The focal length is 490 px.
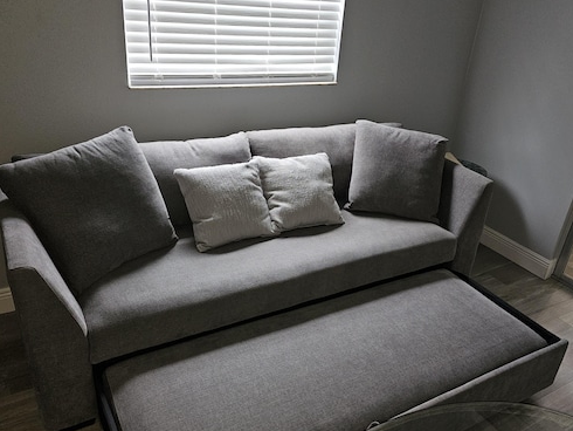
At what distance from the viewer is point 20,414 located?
185 centimetres

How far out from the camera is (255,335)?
6.03 ft

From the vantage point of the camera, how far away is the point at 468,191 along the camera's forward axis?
242 cm

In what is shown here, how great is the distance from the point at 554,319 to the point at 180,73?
7.62ft

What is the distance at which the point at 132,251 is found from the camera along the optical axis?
198 cm

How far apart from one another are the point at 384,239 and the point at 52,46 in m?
1.65

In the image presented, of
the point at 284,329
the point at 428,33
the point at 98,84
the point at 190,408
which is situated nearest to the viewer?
the point at 190,408

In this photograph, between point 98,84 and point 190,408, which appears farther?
point 98,84

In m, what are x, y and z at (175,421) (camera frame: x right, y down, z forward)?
(-0.33, 0.61, 1.46)

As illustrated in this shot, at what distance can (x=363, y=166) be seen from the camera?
255 centimetres

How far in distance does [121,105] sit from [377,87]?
148 centimetres

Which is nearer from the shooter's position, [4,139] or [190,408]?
[190,408]

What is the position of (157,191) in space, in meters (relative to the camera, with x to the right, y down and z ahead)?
(-0.54, -0.10, 2.10)

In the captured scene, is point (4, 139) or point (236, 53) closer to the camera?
point (4, 139)

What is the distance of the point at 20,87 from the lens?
83.5 inches

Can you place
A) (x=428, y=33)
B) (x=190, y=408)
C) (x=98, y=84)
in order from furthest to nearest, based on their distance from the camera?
1. (x=428, y=33)
2. (x=98, y=84)
3. (x=190, y=408)

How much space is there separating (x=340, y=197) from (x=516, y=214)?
1244 mm

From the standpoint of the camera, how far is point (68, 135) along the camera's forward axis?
2.29m

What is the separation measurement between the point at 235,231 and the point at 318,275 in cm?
41

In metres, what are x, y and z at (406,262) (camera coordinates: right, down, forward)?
(0.57, 0.23, 2.31)

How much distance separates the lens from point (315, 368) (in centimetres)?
166

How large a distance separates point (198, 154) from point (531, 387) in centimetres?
173

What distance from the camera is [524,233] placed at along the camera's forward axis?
3.01 meters
